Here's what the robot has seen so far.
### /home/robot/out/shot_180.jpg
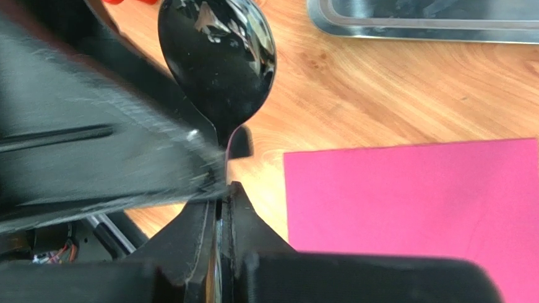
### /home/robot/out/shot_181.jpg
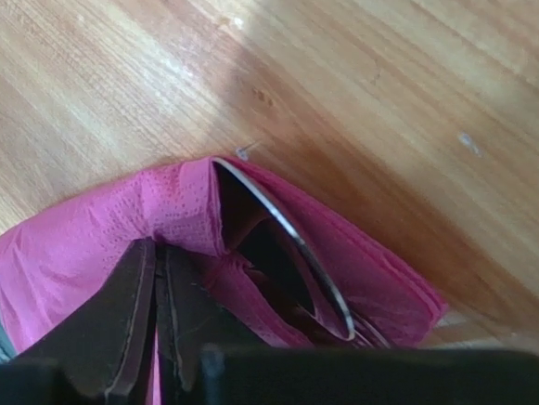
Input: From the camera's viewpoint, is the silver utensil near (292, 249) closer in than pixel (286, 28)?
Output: No.
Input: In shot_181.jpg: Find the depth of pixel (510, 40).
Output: Roughly 73 millimeters.
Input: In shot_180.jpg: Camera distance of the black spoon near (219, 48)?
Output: 108 millimeters, roughly.
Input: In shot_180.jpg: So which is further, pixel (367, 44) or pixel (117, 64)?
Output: Pixel (367, 44) is deeper.
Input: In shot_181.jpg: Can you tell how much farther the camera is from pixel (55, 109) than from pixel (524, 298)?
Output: By about 64 millimeters.
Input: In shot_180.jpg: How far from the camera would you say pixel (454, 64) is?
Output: 346 millimeters or so.
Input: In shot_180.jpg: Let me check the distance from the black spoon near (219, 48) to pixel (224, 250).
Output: ~54 millimeters
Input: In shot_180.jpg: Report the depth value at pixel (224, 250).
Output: It's about 85 millimeters away.
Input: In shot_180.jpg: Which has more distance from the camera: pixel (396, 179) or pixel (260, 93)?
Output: Farther: pixel (396, 179)
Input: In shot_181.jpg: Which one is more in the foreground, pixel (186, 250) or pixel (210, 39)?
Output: I'd say pixel (210, 39).
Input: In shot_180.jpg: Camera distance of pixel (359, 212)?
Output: 374 millimeters from the camera.
